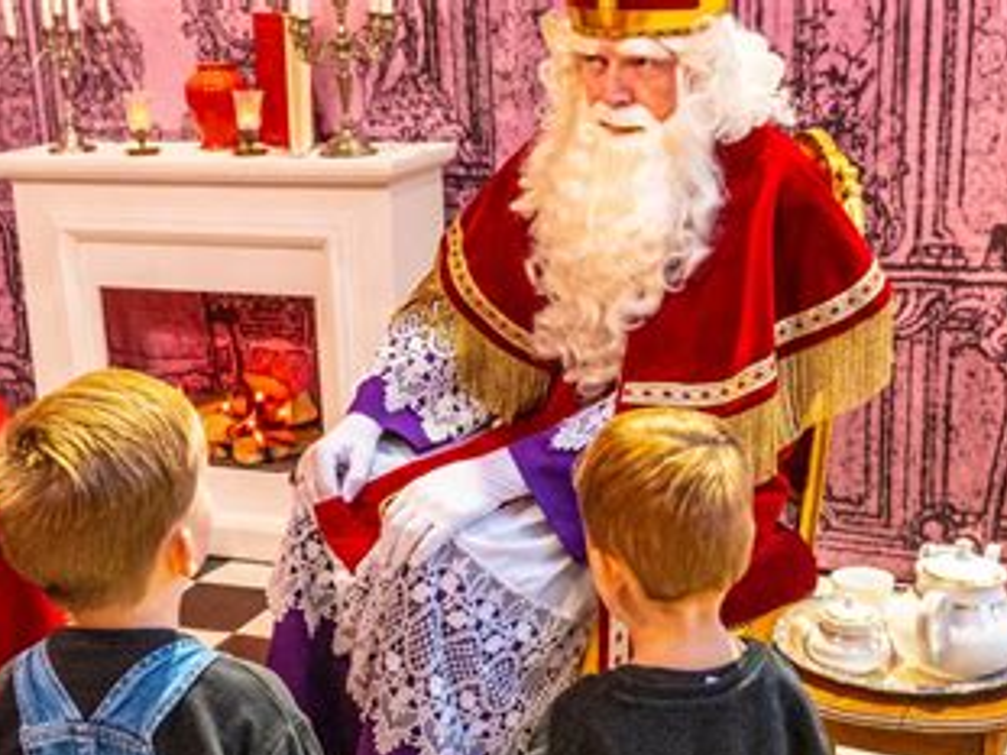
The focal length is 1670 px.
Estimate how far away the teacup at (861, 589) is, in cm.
254.5
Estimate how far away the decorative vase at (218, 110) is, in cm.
463.7
